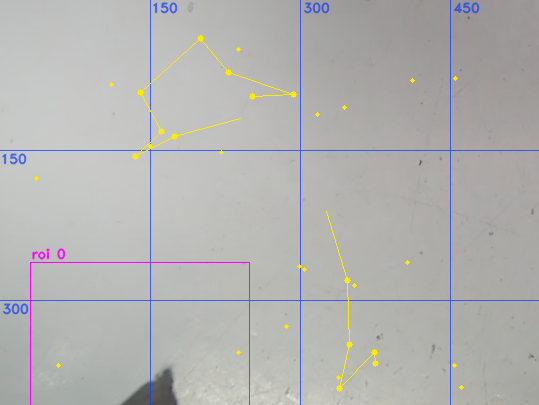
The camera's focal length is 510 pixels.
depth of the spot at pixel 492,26 192 mm.
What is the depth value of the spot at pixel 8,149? 200 mm.
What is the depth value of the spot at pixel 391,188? 204 mm.
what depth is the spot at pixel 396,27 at 192 mm.
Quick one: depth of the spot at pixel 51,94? 197 mm.
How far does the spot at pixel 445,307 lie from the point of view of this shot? 214 mm.
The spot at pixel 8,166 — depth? 201 mm.
